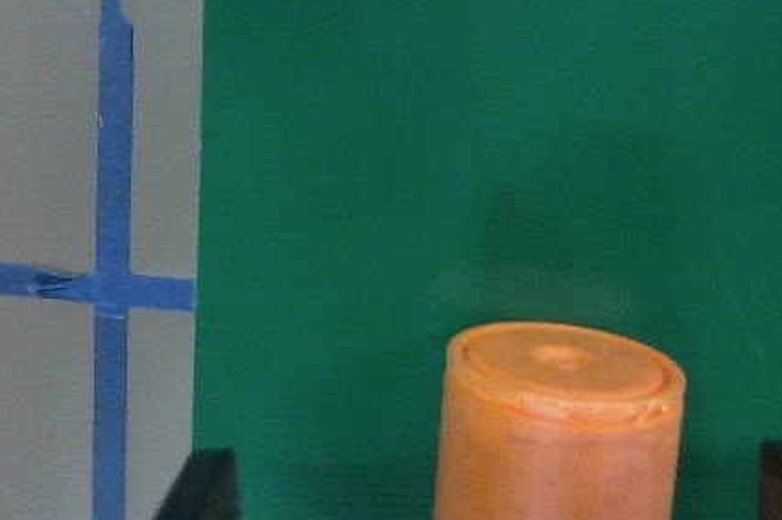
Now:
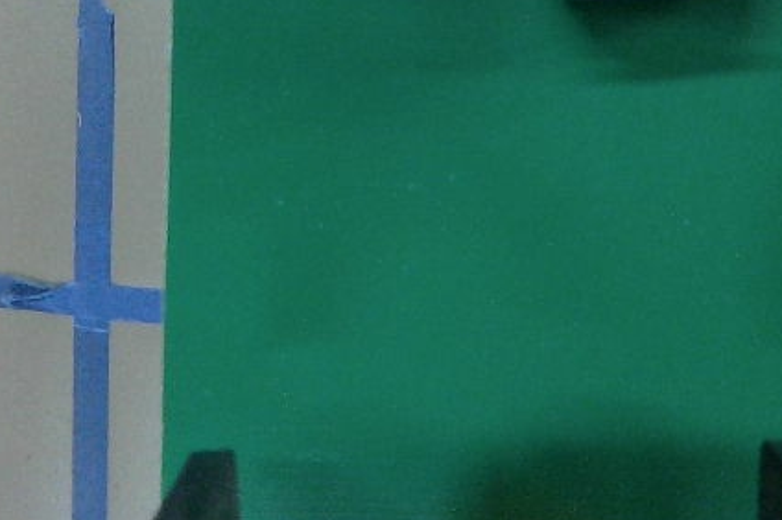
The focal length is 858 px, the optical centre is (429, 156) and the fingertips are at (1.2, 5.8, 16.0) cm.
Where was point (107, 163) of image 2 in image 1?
[127, 162]
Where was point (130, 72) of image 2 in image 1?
[149, 78]
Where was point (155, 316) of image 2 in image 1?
[174, 304]
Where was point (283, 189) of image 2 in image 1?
[311, 164]
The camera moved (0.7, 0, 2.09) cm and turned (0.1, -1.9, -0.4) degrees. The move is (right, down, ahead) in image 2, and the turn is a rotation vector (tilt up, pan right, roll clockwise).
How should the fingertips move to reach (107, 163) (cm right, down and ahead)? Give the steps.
Same point in image 1: (127, 162)
Lens distortion: small
Corrected for the turn = (127, 162) rotated by (-0.1, 1.9, 0.4) degrees = (159, 161)
Shift in x = 159 - 107 = 52 px
Pixels from centre = 159 - 429 = -270 px
Depth = (focal length * move right - pixels from centre * move ahead) / shift = (858 * 0.7 - (-270) * 2.09) / 52 = (600.6 - (-564.3)) / 52 = 1164.9 / 52 = 22.4 cm
Right of the camera = (x - centre x) * depth / focal length = (107 - 429) * 22.4 / 858 = -8.4 cm
Down from the camera = (y - centre y) * depth / focal length = (163 - 156) * 22.4 / 858 = 0.2 cm
From the fingertips = (right, down, depth) - fingertips = (-8.4, 0.2, 22.4) - (1.2, 5.8, 16.0) = (-9.6, -5.6, 6.4) cm
Is that point where the fingertips would close? no
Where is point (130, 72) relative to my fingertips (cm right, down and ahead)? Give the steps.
Same point in image 1: (149, 78)
Lens distortion: small
Corrected for the turn = (149, 78) rotated by (-0.1, 1.9, 0.4) degrees = (181, 78)
Shift in x = 181 - 130 = 51 px
Pixels from centre = 181 - 429 = -248 px
Depth = (focal length * move right - pixels from centre * move ahead) / shift = (858 * 0.7 - (-248) * 2.09) / 51 = (600.6 - (-518.32)) / 51 = 1118.92 / 51 = 21.9 cm
Right of the camera = (x - centre x) * depth / focal length = (130 - 429) * 21.9 / 858 = -7.6 cm
Down from the camera = (y - centre y) * depth / focal length = (72 - 156) * 21.9 / 858 = -2.1 cm
From the fingertips = (right, down, depth) - fingertips = (-7.6, -2.1, 21.9) - (1.2, 5.8, 16.0) = (-8.8, -7.9, 5.9) cm
Is that point where the fingertips would close? no
